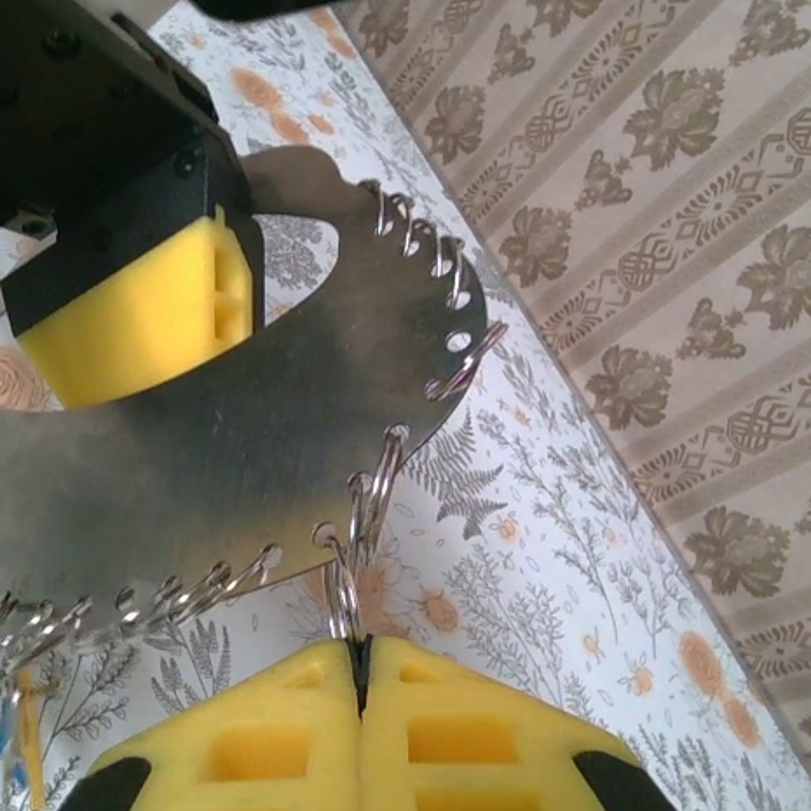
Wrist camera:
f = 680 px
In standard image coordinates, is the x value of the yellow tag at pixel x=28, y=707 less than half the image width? yes
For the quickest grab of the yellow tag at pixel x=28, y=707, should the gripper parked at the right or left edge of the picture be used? left
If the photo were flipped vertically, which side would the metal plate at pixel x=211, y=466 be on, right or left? left
